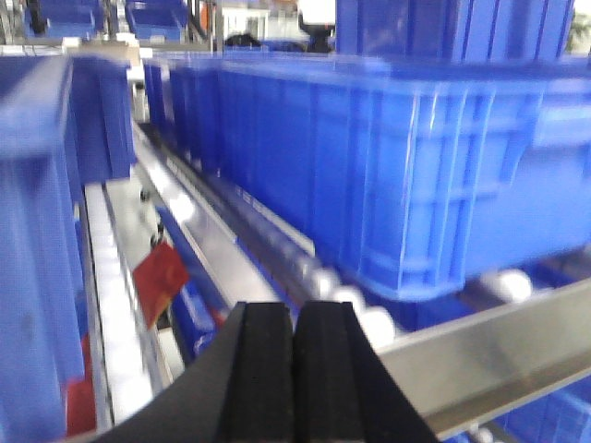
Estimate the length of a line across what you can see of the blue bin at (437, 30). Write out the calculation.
True span ≈ 45.9 cm
Opposite edges: (337, 30), (568, 30)
Span in the image = 568 - 337 = 231 px
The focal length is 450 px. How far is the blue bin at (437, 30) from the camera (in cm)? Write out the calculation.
Distance from the camera = focal length × true span / span in the image = 450 × 45.9 / 231 = 89.4 cm
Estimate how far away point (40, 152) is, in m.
0.194
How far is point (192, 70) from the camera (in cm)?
65.0
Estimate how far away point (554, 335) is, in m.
0.383
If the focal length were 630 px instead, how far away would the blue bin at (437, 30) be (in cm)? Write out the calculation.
Distance from the camera = focal length × true span / span in the image = 630 × 45.9 / 231 = 125.2 cm
